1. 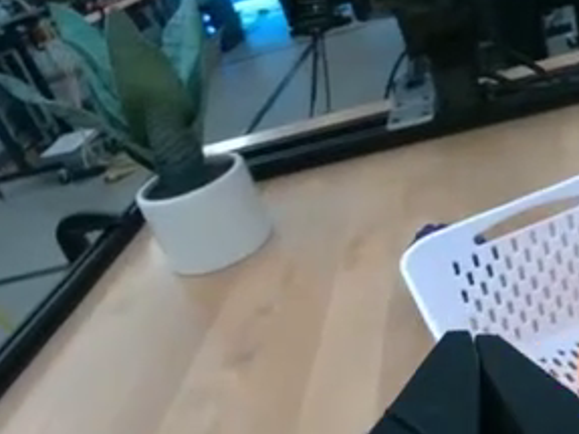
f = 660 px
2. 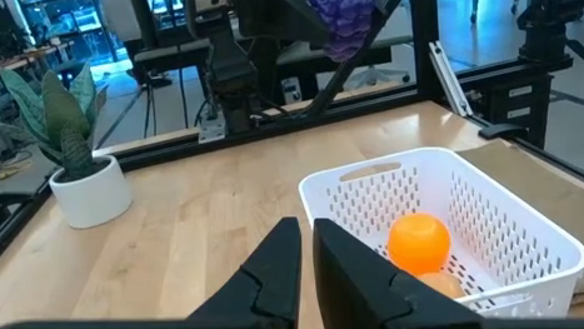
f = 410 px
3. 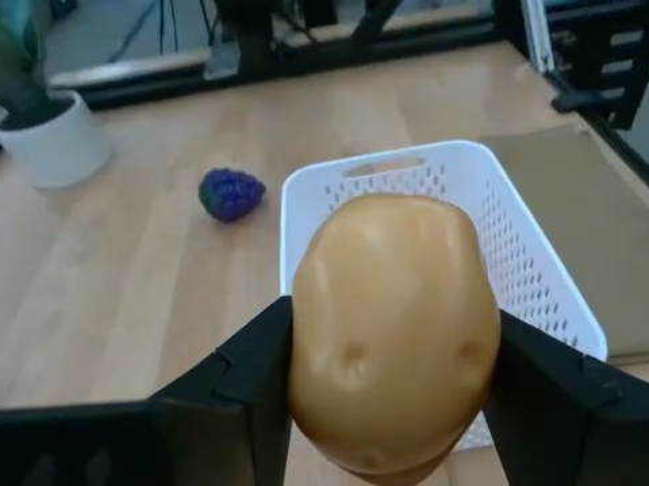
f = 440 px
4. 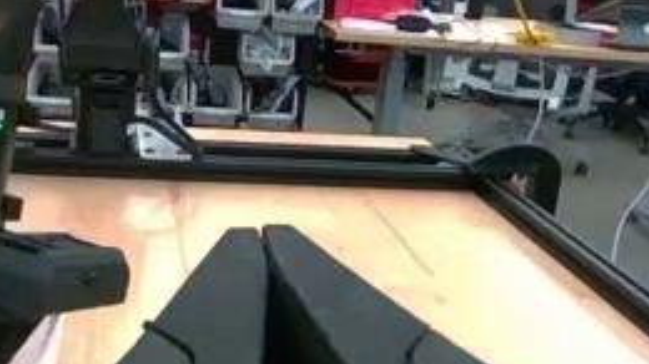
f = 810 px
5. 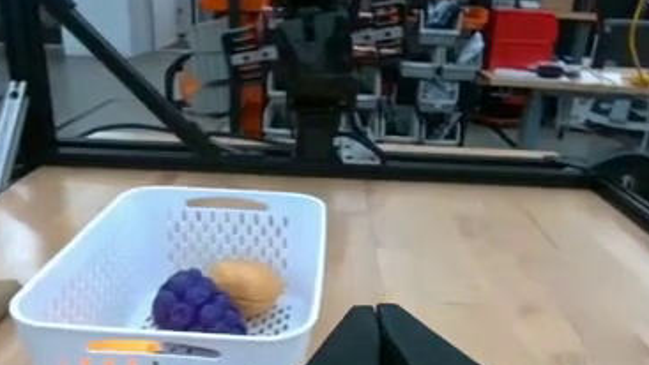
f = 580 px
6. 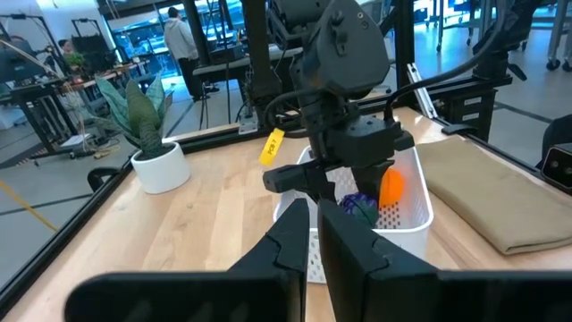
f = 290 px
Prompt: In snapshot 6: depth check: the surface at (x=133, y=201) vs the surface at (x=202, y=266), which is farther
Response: The surface at (x=133, y=201)

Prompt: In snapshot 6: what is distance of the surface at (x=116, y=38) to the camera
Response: Approximately 160 inches

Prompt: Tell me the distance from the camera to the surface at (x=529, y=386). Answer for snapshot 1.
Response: Approximately 3 inches

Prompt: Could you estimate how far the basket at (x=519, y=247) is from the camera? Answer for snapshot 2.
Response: Approximately 12 inches

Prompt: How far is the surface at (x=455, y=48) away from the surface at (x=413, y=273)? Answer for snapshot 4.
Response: Approximately 69 inches

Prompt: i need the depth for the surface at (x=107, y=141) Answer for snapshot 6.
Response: Approximately 146 inches

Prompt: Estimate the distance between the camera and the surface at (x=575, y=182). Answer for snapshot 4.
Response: Approximately 141 inches

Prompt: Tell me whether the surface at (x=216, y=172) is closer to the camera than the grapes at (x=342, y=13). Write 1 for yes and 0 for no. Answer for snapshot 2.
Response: 0

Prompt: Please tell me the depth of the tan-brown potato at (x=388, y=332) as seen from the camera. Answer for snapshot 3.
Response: Approximately 3 inches

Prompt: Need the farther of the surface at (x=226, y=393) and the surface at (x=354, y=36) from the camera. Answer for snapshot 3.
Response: The surface at (x=354, y=36)

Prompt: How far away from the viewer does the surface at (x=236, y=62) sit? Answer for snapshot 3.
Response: Approximately 26 inches

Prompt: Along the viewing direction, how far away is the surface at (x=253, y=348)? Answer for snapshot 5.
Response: Approximately 10 inches

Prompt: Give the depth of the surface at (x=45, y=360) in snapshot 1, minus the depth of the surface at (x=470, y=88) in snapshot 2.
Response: -9 inches

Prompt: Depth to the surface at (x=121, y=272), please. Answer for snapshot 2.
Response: Approximately 18 inches

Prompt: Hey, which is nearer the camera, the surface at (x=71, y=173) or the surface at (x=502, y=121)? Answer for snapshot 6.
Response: The surface at (x=502, y=121)

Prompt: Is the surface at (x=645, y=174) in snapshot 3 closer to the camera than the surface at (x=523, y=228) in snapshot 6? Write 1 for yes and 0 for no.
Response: 0

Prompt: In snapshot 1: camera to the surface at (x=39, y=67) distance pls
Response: Approximately 168 inches

